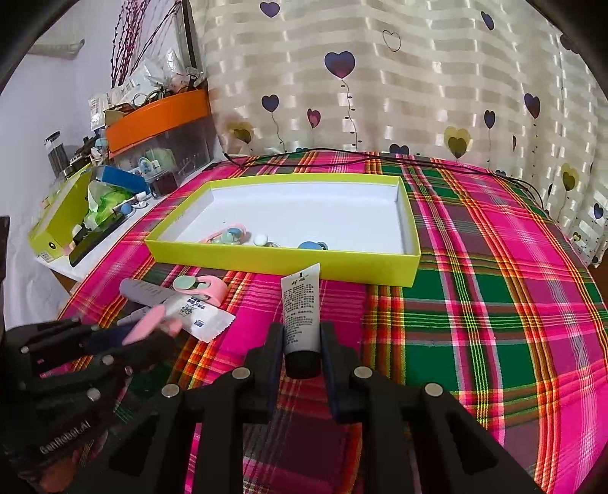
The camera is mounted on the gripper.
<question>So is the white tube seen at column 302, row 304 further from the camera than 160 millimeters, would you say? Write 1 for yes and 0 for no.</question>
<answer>0</answer>
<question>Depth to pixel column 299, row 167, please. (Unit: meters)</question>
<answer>0.411 meters</answer>
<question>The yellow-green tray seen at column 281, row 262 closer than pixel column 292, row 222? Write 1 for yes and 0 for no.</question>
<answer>1</answer>
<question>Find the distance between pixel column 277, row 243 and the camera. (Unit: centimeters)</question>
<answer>23.7 centimeters</answer>
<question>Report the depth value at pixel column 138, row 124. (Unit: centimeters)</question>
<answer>35.5 centimeters</answer>
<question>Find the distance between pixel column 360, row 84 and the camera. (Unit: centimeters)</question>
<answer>36.5 centimeters</answer>
